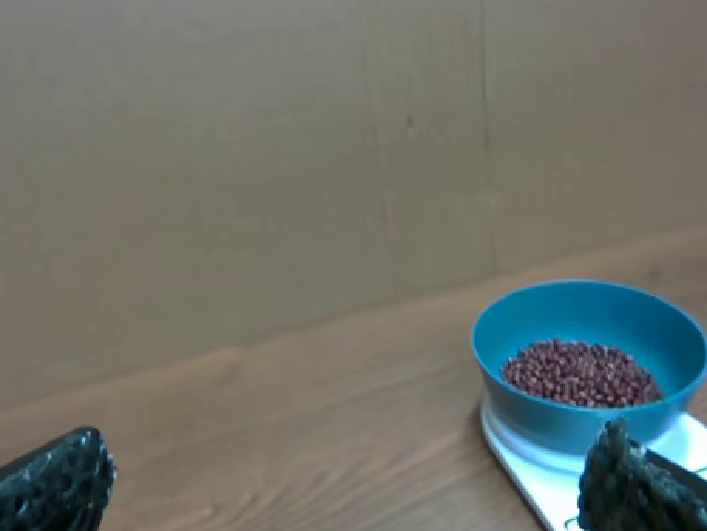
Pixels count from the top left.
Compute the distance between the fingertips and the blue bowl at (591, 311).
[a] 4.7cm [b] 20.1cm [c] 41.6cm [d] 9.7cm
c
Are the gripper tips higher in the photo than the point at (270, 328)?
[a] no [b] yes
a
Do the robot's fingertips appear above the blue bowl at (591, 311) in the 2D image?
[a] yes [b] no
b
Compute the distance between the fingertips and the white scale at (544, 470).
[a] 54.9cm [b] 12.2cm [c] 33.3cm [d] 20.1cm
c
